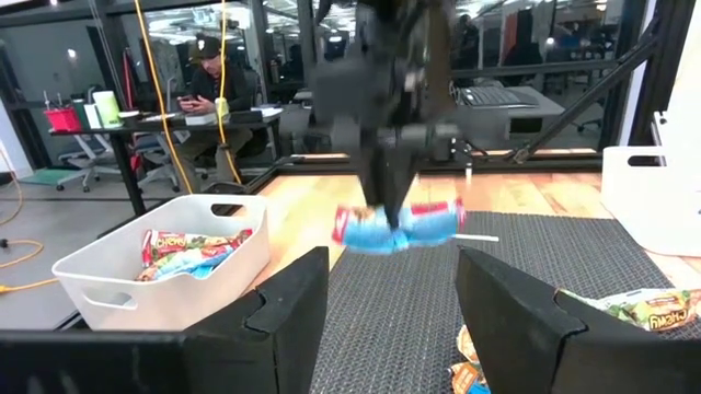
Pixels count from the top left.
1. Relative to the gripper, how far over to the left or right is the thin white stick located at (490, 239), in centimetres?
right: 17.4
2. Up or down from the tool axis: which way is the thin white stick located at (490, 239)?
down
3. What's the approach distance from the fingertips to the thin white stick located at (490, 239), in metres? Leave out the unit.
0.338
